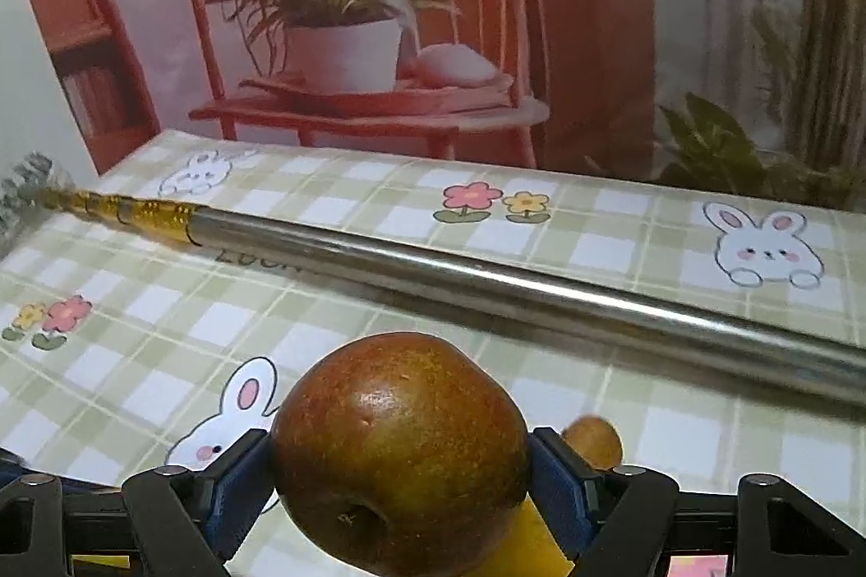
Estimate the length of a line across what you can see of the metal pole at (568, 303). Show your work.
True span: about 2.7 cm
Edge pixels: (562, 332), (575, 279)
Apparent span = sqrt((575 - 562)^2 + (332 - 279)^2) = 55 px
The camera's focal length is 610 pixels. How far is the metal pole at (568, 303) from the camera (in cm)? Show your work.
Distance from the camera = focal length * true span / apparent span = 610 * 2.7 / 55 = 29.9 cm
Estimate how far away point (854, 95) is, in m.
0.455
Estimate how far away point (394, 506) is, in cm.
11.2
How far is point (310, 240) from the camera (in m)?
0.380
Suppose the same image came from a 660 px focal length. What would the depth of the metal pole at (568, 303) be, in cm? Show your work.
Distance from the camera = focal length * true span / apparent span = 660 * 2.7 / 55 = 32.4 cm
